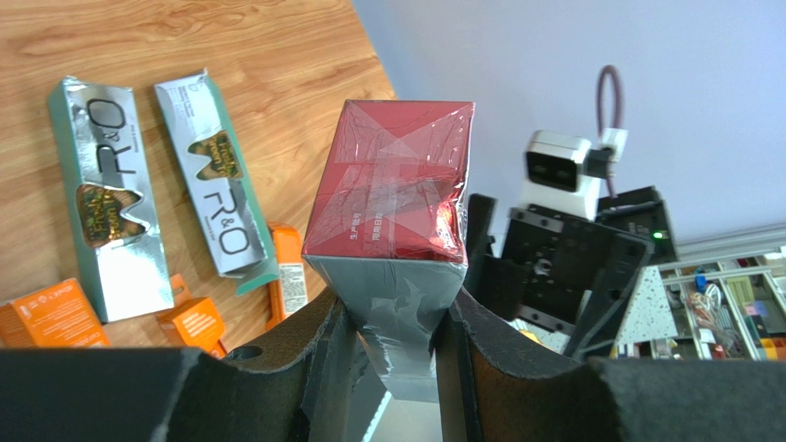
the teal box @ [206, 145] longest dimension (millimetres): 209
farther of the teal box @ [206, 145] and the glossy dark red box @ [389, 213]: teal box
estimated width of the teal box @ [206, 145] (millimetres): 55
